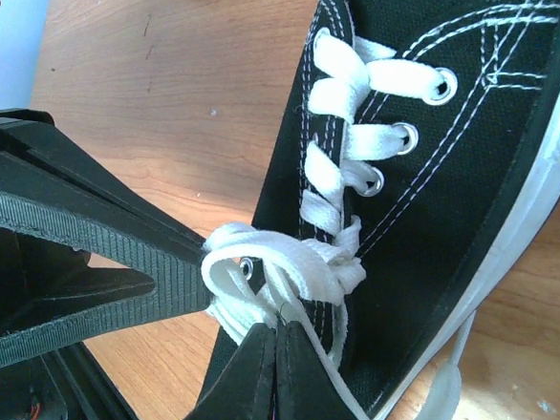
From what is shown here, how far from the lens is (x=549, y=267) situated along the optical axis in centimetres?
10.4

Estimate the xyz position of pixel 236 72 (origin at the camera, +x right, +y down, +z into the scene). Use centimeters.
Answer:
(-2.4, -7.7, 21.0)

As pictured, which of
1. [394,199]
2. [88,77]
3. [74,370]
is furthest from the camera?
[88,77]

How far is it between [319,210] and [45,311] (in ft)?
0.284

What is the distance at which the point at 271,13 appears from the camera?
195 millimetres

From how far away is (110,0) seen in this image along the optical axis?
357 mm

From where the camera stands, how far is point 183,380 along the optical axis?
0.214m

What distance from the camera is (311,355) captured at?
73 mm

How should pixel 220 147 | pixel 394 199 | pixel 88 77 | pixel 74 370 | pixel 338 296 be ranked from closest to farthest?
pixel 338 296, pixel 394 199, pixel 220 147, pixel 74 370, pixel 88 77

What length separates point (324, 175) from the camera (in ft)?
0.340

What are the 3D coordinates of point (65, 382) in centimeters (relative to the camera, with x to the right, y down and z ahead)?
(-19.6, 15.8, 33.6)

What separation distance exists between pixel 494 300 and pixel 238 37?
0.182m

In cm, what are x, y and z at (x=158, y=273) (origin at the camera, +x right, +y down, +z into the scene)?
(-3.2, 1.7, 9.8)

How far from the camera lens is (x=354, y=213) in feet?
0.383

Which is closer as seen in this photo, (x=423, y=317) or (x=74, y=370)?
(x=423, y=317)

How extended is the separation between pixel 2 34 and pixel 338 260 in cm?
66.0

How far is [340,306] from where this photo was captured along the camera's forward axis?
97 millimetres

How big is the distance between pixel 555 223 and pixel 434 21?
6.5cm

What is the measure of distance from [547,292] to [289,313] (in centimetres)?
7.3

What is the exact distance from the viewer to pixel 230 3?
221 mm

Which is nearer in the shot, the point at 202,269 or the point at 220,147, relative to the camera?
the point at 202,269

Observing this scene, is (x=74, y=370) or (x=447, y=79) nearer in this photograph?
(x=447, y=79)

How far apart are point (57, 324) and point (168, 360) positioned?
0.449ft
